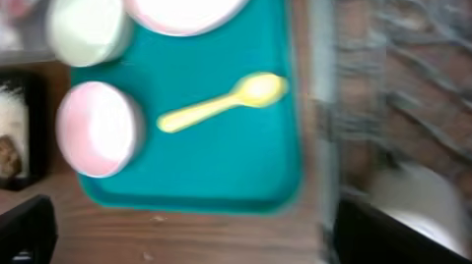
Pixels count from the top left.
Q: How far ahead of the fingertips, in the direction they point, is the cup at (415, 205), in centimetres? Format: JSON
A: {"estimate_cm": 9.6}
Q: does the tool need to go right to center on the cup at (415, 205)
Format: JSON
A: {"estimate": true}
